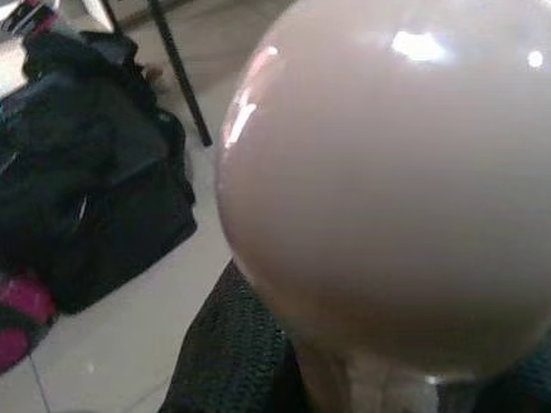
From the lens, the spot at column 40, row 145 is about 94.5 cm away.
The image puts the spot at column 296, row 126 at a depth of 4.8 cm.
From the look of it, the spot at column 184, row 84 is 119.8 cm from the camera.
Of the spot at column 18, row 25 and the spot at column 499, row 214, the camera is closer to the spot at column 499, row 214.
